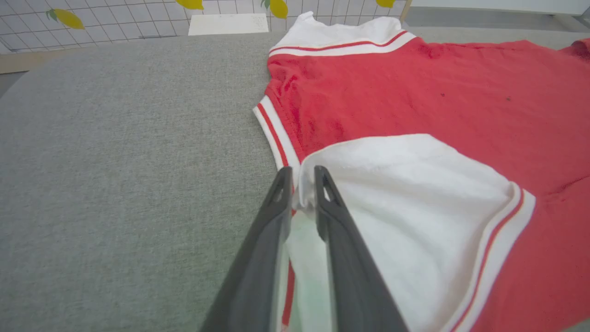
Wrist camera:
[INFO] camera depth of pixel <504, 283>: 11 cm
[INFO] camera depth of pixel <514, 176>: 15 cm
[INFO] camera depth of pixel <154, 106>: 18 cm
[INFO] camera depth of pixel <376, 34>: 24 cm
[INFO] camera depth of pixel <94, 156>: 16 cm
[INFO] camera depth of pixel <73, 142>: 16 cm
